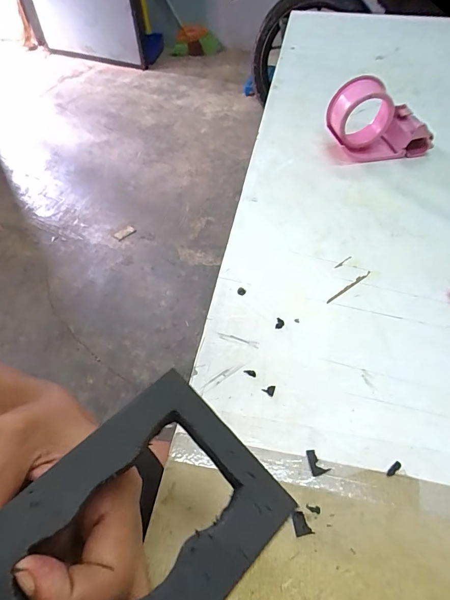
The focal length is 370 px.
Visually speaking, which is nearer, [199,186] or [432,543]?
[432,543]

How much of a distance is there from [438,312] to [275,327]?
5.98 inches

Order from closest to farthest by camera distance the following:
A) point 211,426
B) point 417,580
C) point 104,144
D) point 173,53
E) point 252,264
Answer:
point 211,426
point 417,580
point 252,264
point 104,144
point 173,53

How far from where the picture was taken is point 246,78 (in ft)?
5.738

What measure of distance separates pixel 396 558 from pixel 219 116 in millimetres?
1913

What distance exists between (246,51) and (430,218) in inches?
68.80

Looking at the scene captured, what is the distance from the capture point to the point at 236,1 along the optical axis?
1286 millimetres

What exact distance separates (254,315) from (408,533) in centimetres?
19.5

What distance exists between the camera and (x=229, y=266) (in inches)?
15.18

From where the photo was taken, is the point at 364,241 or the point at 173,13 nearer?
the point at 364,241

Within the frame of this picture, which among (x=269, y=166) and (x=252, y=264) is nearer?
(x=252, y=264)

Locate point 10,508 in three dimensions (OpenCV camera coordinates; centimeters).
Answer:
(-8.1, 7.9, 13.9)

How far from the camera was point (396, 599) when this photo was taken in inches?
8.60

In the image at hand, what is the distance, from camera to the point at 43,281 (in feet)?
4.121

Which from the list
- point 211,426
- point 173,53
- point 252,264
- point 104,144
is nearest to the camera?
point 211,426

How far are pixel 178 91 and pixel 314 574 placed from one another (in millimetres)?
2148

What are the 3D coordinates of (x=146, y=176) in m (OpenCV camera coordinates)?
(-0.346, -0.545, 1.632)

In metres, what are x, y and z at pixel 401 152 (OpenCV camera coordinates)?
(0.230, -0.192, 0.480)

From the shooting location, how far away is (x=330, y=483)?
256mm

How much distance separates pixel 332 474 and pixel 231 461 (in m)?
0.138

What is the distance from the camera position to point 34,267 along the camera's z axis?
51.02 inches

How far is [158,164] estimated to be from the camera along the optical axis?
1710 mm

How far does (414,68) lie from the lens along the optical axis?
24.88 inches
